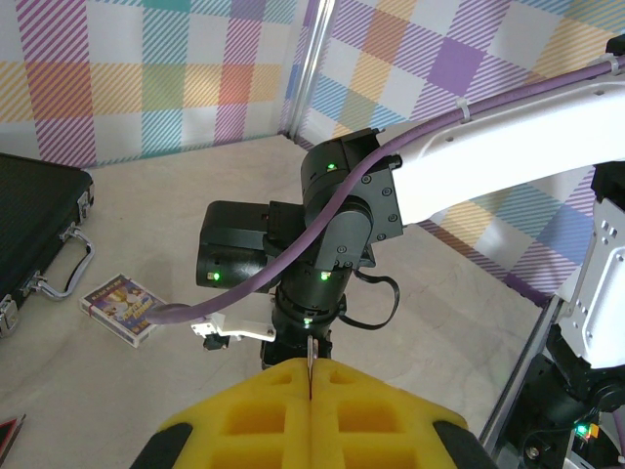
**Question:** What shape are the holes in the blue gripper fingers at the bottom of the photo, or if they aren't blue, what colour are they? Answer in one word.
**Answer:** Yellow

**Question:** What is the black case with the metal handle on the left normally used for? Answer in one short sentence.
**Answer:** It is normally used for storing and carrying things.

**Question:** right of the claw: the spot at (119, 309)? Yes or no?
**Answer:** No.

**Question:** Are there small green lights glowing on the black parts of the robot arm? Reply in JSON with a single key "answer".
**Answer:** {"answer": "yes"}

